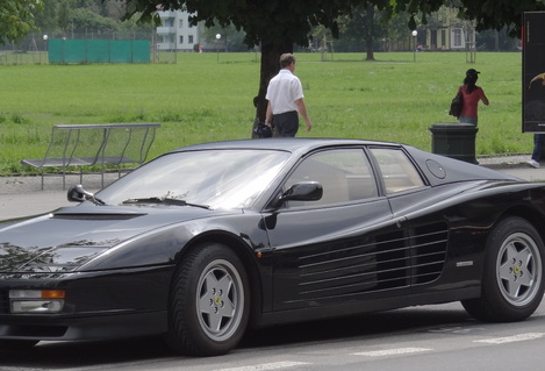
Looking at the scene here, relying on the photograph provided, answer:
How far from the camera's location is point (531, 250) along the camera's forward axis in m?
11.5

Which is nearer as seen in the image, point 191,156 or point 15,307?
point 15,307

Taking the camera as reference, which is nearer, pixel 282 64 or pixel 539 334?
pixel 539 334

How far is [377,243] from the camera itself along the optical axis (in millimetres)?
10581

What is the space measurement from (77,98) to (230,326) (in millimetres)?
53193

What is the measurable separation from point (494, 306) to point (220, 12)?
1323 centimetres

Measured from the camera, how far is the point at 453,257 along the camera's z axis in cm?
1097

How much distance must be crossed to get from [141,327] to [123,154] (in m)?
15.6

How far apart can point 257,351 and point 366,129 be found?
3005 cm

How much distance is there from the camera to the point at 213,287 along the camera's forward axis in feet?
31.6

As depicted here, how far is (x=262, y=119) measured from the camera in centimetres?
2521

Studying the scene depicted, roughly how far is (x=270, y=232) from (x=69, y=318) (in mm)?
1523

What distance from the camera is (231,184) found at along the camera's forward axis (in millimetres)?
10434

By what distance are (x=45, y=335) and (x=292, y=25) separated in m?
15.6

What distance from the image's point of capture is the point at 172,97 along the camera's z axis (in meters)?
63.7

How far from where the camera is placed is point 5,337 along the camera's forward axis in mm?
9313

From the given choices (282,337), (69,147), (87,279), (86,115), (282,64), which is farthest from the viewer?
(86,115)

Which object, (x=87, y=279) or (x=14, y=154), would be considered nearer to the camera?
(x=87, y=279)

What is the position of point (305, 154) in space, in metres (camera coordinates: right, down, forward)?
(0.22, -0.21, 10.75)

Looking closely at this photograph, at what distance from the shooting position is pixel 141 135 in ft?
80.8

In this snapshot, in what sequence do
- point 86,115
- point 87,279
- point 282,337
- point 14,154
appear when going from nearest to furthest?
1. point 87,279
2. point 282,337
3. point 14,154
4. point 86,115

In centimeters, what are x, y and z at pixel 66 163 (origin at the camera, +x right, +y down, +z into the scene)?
(-313, -34, 2421)

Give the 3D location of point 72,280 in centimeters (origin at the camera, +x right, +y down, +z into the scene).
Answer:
(-115, 55, 912)
